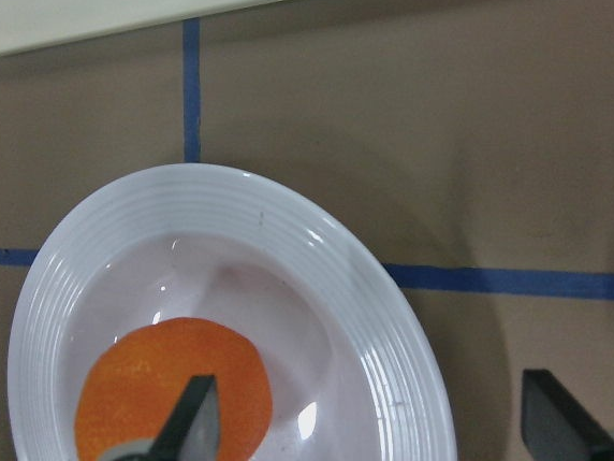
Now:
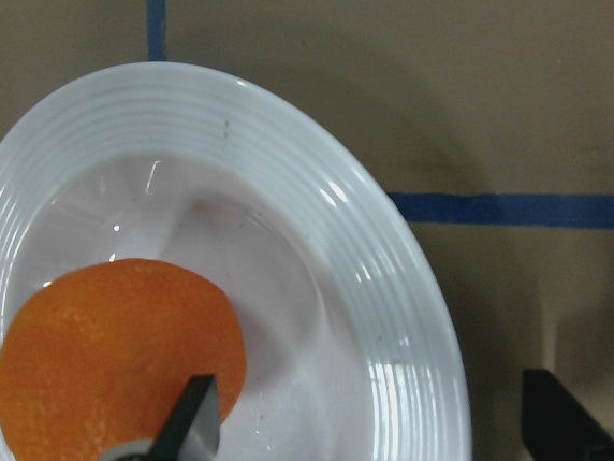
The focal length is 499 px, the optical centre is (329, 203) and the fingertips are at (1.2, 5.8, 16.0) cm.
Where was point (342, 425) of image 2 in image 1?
[352, 455]
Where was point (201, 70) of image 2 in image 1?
[239, 172]
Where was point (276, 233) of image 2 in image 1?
[297, 297]
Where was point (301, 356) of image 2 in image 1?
[317, 396]
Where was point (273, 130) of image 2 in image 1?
[300, 222]
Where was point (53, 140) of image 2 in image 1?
[109, 220]
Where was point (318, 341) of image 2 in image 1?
[332, 384]
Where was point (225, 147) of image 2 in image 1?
[259, 232]
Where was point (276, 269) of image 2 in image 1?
[296, 325]
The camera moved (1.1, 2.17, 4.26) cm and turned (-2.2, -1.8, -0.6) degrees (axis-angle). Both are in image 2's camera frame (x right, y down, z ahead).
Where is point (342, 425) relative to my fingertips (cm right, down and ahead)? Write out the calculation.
Match in image 1: (352, 455)
Lens distortion: small
Corrected for the turn = (352, 455) rotated by (2.2, 1.8, 0.6) degrees = (365, 432)
Disparity in x = 365 − 342 = 23 px
Pixels from centre = 365 − 329 = 36 px
Depth = (focal length × move right − pixels from centre × move ahead) / disparity = (499 × 1.1 − 36 × 4.26) / 23 = (548.9 − 153.36) / 23 = 395.54 / 23 = 17.2 cm
Right of the camera = (x − centre x) × depth / focal length = (342 − 329) × 17.2 / 499 = 0.4 cm
Down from the camera = (y − centre y) × depth / focal length = (425 − 203) × 17.2 / 499 = 7.7 cm
From the fingertips = (right, down, depth) − fingertips = (0.4, 7.7, 17.2) − (1.2, 5.8, 16.0) = (-0.8, 1.9, 1.2) cm
Would the fingertips close on that exact spot? no
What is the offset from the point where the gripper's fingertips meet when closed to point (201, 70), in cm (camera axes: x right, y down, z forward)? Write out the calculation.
Match in image 1: (239, 172)
Lens distortion: small
Corrected for the turn = (239, 172) rotated by (2.2, 1.8, 0.6) degrees = (255, 152)
Disparity in y = 152 − 70 = 82 px
Pixels from centre = 152 − 203 = -51 px
Depth = (focal length × move down − pixels from centre × move ahead) / disparity = (499 × 2.17 − (-51) × 4.26) / 82 = (1082.83 − (-217.26)) / 82 = 1300.09 / 82 = 15.9 cm
Right of the camera = (x − centre x) × depth / focal length = (201 − 329) × 15.9 / 499 = -4.1 cm
Down from the camera = (y − centre y) × depth / focal length = (70 − 203) × 15.9 / 499 = -4.2 cm
From the fingertips = (right, down, depth) − fingertips = (-4.1, -4.2, 15.9) − (1.2, 5.8, 16.0) = (-5.3, -10.0, -0.1) cm
Would the fingertips close on that exact spot? no
